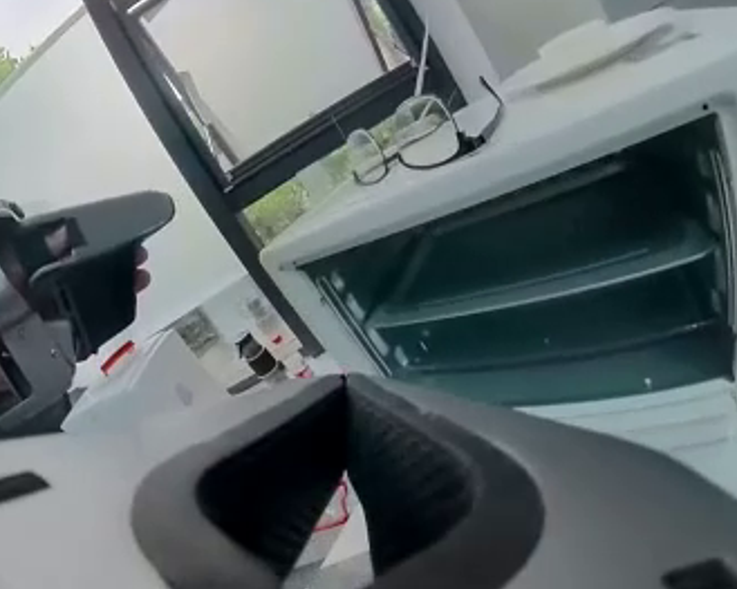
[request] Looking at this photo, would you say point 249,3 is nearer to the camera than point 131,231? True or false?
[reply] False.
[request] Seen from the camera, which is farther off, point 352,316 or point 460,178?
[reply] point 352,316
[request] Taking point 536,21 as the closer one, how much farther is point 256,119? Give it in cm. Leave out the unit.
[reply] 60.6
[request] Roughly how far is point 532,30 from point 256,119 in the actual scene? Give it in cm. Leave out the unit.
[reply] 101.2
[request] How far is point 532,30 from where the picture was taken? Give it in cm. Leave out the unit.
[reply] 57.3
